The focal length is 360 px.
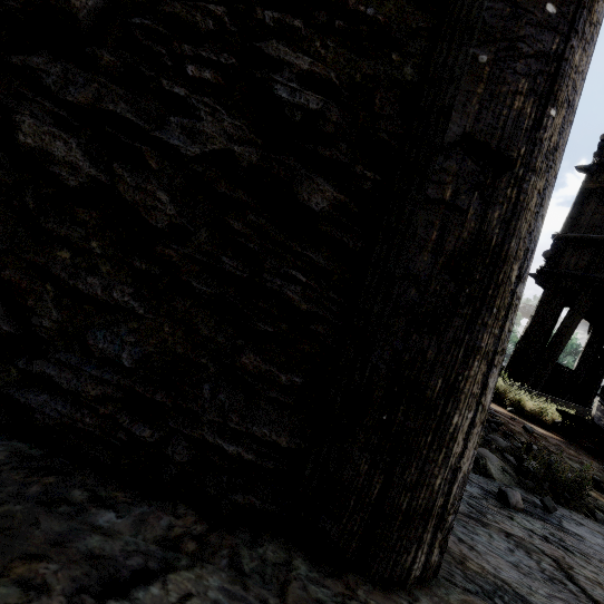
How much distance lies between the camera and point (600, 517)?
2.48 metres

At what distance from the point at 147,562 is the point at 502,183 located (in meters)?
1.17

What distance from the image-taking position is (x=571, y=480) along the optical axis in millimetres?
2590

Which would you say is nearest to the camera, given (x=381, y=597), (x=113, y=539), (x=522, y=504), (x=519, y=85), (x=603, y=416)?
(x=113, y=539)

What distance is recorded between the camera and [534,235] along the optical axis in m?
0.99

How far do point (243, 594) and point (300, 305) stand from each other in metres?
0.63

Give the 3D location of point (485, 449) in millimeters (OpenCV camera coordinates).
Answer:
(1302, 1036, 2646)

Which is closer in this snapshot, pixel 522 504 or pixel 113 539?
pixel 113 539

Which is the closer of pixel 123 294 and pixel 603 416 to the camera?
pixel 123 294

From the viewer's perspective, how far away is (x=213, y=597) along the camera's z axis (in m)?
0.69

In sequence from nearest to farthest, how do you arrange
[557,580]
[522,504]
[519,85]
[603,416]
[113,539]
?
[113,539]
[519,85]
[557,580]
[522,504]
[603,416]

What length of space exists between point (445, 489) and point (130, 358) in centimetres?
88

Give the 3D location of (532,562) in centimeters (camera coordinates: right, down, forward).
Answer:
(83, 93, 137)

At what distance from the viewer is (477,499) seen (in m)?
1.89

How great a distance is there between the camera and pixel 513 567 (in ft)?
4.13

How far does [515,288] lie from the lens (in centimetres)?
97

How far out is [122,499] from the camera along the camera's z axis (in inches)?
34.3

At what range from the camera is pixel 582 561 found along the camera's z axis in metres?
1.56

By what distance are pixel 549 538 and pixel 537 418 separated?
3221mm

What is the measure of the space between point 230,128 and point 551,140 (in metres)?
0.88

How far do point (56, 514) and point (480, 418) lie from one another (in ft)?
3.32

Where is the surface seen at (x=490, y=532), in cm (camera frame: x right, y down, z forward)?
(76, 92, 151)
